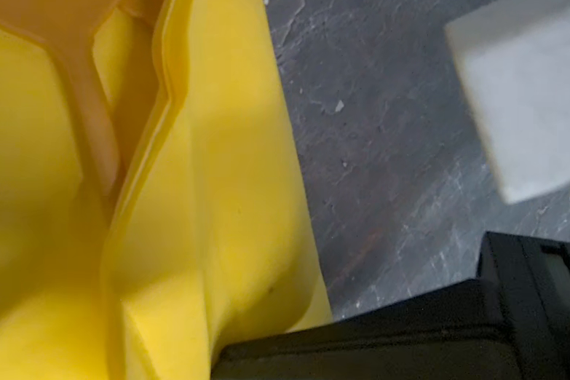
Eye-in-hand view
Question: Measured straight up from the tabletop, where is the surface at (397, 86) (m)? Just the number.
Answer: 0.000

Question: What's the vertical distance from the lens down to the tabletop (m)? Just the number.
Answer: 0.120

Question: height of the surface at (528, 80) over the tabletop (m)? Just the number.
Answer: 0.084

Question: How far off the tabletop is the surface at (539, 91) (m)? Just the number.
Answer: 0.085

